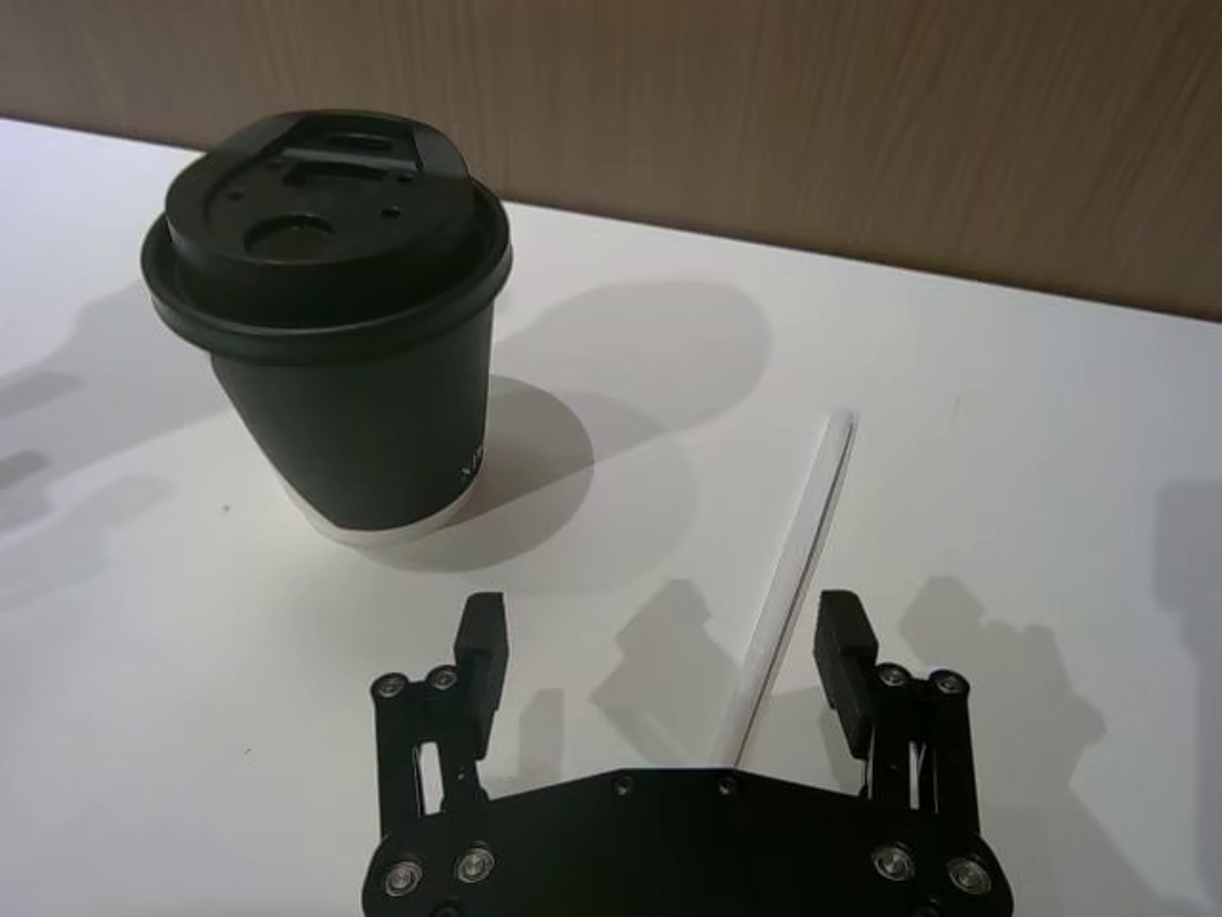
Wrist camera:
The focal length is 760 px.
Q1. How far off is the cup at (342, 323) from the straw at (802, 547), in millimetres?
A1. 161mm

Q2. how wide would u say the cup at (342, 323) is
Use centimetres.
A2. 9cm

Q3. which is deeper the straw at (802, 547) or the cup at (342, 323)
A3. the straw

